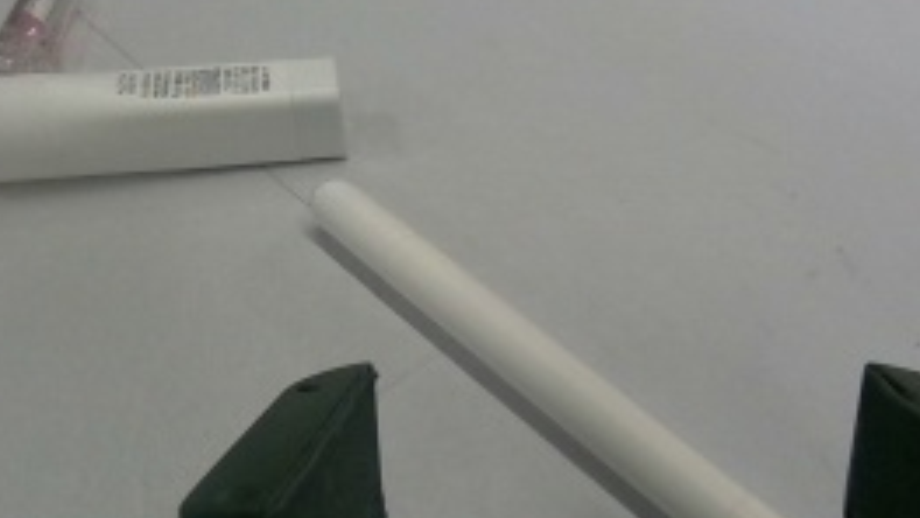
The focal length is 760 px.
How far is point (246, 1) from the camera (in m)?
0.248
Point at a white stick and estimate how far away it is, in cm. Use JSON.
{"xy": [596, 428], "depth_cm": 14.7}
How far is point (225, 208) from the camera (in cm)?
18.7
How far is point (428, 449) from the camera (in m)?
0.150
